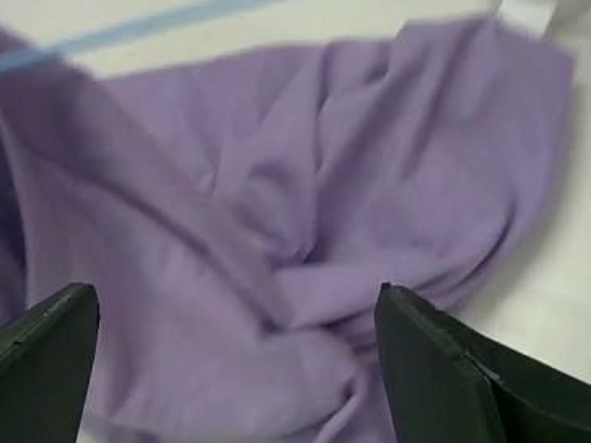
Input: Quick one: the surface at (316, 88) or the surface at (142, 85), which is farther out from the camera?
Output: surface at (142, 85)
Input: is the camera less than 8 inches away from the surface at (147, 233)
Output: no
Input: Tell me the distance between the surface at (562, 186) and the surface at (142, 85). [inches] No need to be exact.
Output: 11
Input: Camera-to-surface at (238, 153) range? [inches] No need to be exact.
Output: 14
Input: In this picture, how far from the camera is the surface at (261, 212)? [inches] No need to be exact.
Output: 13
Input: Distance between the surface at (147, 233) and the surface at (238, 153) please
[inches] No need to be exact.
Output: 4
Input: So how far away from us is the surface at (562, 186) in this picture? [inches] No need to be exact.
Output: 14
